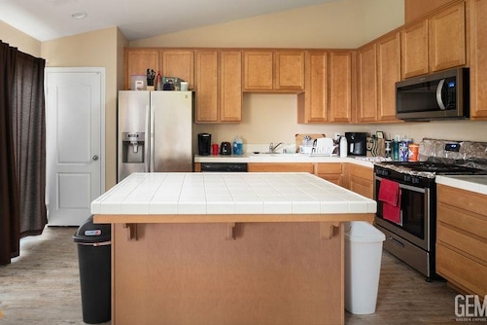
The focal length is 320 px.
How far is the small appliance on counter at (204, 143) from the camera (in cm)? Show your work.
Edges: (204, 132), (204, 155)
True size ≈ 31.1 cm
Size in the image = 155 - 132 = 23 px
Distance from the camera = focal length × true size / size in the image = 320 × 31.1 / 23 = 432.7 cm
